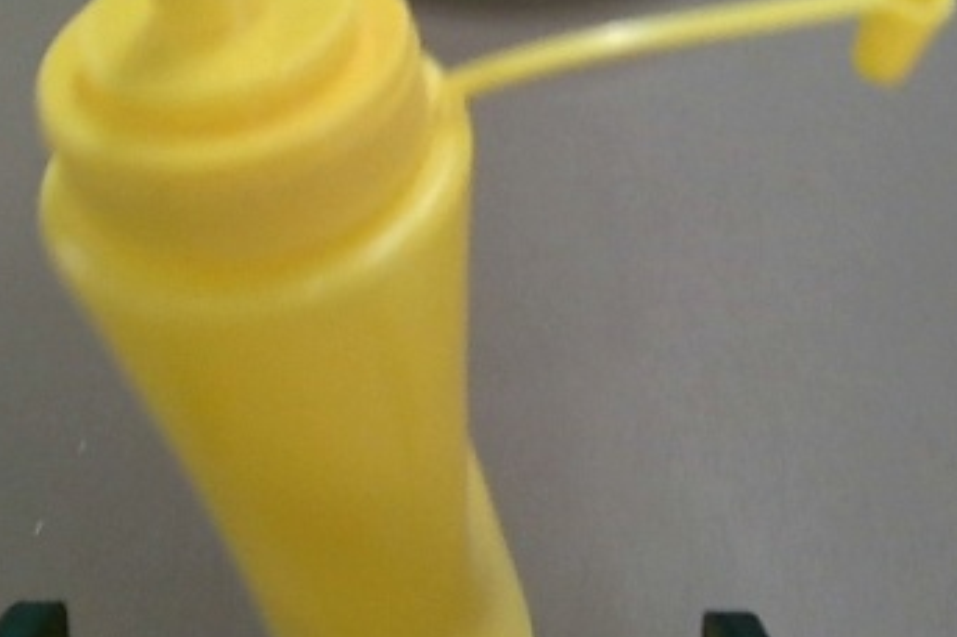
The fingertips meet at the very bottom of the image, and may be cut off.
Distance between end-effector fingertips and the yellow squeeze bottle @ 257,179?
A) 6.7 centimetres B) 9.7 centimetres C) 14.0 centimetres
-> B
